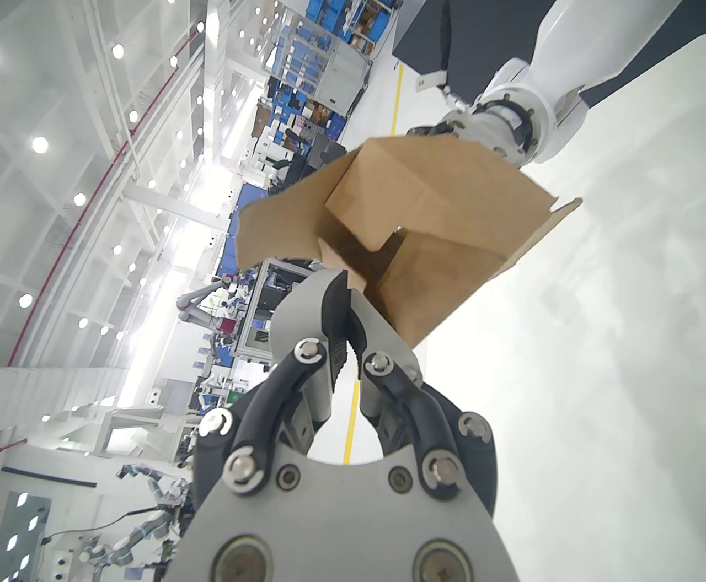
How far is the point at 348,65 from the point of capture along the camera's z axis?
16.246 feet

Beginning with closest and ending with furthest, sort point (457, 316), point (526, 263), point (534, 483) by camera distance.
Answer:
point (534, 483) < point (526, 263) < point (457, 316)

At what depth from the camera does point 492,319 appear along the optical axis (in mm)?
505

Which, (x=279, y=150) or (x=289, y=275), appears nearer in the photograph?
(x=289, y=275)

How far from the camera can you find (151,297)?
7.861 meters

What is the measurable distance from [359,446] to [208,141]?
960.9 cm

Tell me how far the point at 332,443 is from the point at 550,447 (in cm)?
221.2

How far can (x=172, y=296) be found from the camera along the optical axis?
805.3 cm

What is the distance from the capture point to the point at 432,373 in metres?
0.603

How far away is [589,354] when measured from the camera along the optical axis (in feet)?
1.143

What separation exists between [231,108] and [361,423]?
9.664m

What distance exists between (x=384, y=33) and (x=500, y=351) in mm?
7145

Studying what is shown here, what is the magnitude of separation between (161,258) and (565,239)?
9699 mm

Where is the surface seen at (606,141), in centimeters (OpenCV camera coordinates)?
(42.6, -25.0, 39.0)

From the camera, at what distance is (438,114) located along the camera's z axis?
7.275 ft

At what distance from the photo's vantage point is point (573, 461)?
0.328m

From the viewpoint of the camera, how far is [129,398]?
24.736 ft

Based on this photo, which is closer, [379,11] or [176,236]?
[379,11]

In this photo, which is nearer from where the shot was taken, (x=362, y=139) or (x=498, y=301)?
(x=498, y=301)

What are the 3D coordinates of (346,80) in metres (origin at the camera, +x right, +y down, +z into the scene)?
(0.039, -4.209, 5.024)

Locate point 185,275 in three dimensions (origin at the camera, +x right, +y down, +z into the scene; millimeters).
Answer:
(-5004, -603, 8166)

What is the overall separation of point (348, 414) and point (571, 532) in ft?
6.516

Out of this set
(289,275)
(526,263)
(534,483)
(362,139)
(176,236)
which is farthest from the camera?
(176,236)
